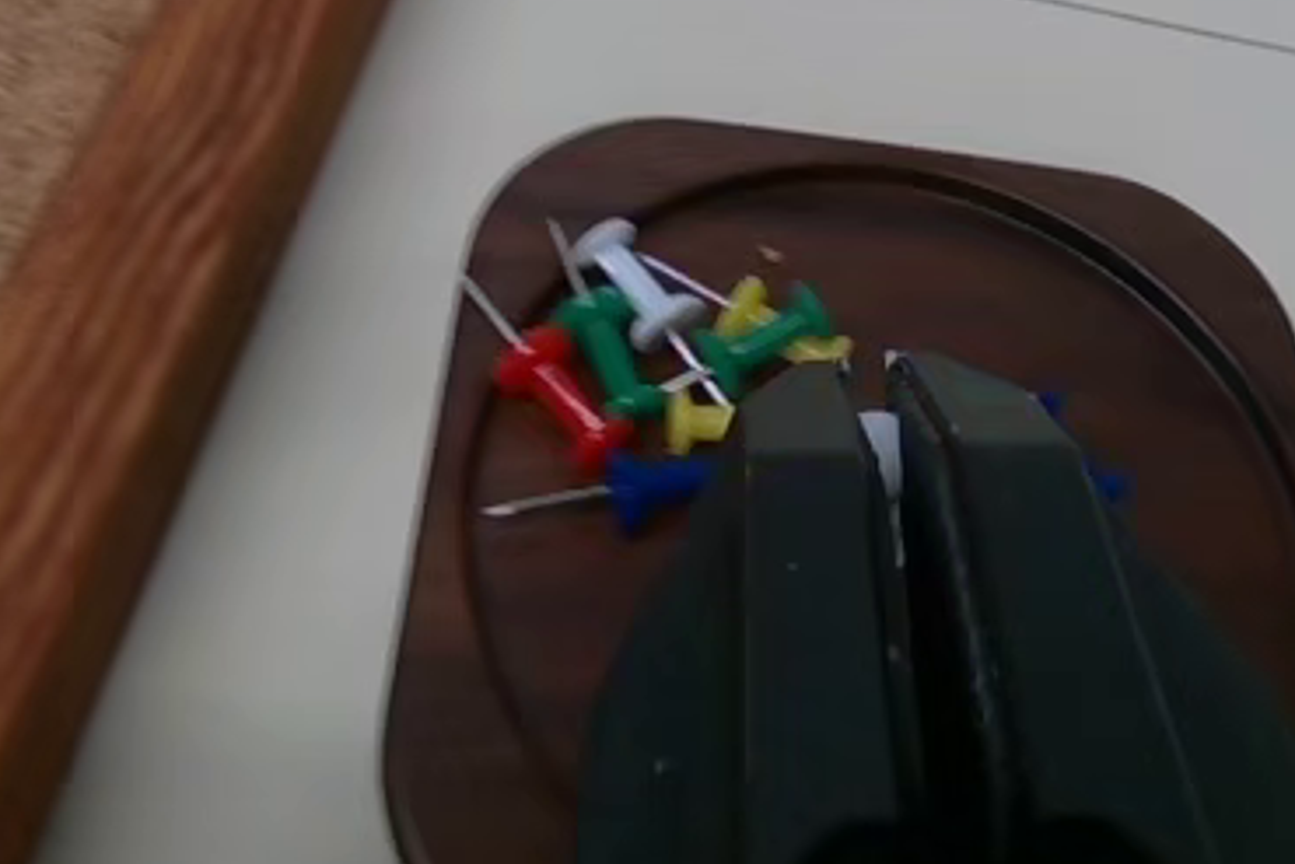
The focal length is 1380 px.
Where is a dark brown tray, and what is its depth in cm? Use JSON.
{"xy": [1083, 288], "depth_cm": 15.4}
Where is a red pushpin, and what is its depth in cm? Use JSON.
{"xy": [530, 369], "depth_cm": 13.2}
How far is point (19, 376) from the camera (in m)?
0.121
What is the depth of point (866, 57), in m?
0.182
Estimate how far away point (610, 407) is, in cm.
13.3
